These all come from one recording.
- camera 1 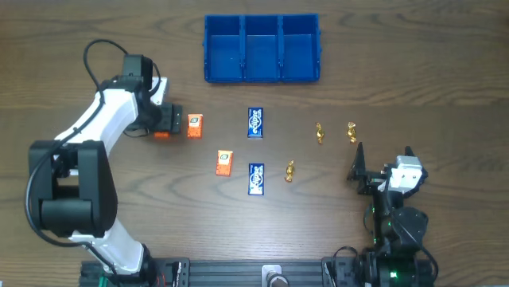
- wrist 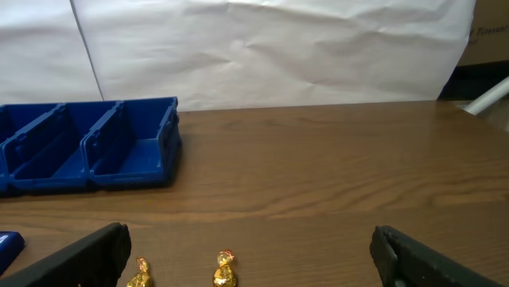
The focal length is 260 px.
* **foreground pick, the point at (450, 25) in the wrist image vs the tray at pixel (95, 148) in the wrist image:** the tray at pixel (95, 148) in the wrist image
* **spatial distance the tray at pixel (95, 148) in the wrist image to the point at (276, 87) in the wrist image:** 15.3 inches
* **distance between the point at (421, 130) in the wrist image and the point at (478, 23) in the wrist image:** 12.1 inches
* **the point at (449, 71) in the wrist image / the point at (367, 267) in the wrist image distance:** 22.6 inches
